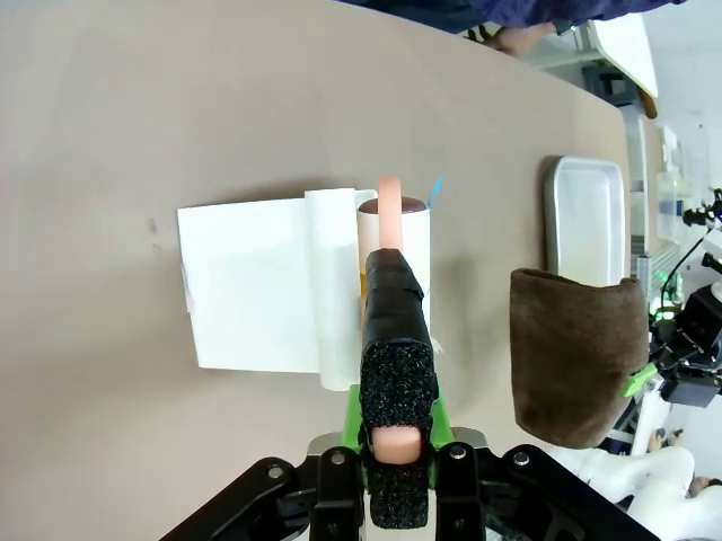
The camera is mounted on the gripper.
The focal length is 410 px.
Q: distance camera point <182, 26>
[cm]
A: 21.5 cm
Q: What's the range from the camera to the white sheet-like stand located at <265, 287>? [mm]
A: 229 mm
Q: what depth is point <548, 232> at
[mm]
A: 482 mm
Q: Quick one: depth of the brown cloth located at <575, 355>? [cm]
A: 29.7 cm
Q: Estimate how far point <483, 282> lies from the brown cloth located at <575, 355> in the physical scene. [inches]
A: 5.7 in
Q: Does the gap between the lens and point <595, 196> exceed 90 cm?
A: no
